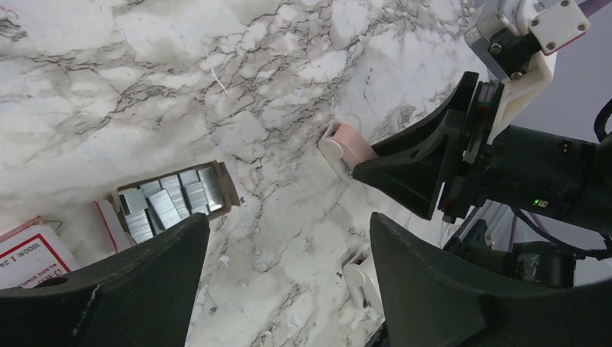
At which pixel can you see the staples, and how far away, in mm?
[172,202], 216 mm

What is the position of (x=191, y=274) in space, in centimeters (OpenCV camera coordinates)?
(-4.3, 3.8, 12.4)

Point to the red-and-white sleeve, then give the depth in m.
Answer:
(22,256), 0.159 m

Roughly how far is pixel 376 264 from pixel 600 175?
166 mm

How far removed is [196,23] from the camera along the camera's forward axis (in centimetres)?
24.4

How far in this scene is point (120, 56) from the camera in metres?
0.208

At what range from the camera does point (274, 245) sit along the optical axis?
0.283 m

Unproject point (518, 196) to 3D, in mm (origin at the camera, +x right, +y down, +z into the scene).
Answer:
(145, 16, 225)

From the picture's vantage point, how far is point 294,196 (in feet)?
0.981

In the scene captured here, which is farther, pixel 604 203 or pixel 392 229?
pixel 604 203

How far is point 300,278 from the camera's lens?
30.0 cm

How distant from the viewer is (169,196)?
219 millimetres

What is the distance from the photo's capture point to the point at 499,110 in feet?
0.658

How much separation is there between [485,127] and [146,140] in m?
0.218

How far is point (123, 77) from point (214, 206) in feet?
0.337

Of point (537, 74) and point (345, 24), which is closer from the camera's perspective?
point (537, 74)

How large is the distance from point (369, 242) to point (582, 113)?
0.509 metres

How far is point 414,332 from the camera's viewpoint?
9.2 centimetres

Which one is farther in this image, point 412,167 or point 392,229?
point 412,167
